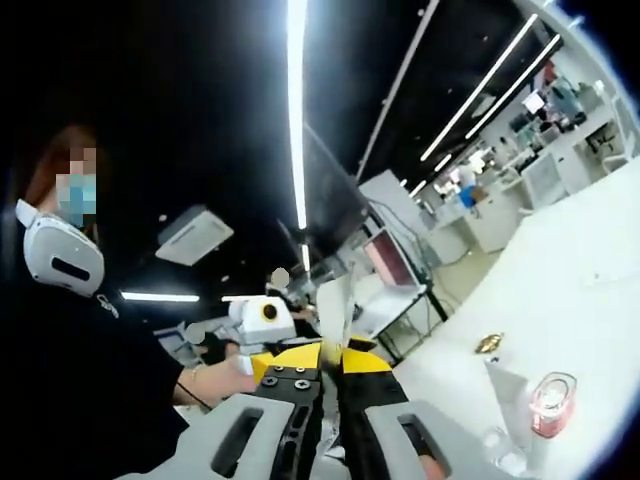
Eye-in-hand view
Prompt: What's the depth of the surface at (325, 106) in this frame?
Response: 2.27 metres

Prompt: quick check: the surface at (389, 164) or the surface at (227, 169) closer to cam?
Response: The surface at (227, 169)

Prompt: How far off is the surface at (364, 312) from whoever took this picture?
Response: 0.90 metres

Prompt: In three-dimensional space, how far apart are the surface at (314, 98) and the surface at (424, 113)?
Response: 2.50 metres

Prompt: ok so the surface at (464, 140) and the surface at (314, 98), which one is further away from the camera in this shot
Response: The surface at (464, 140)

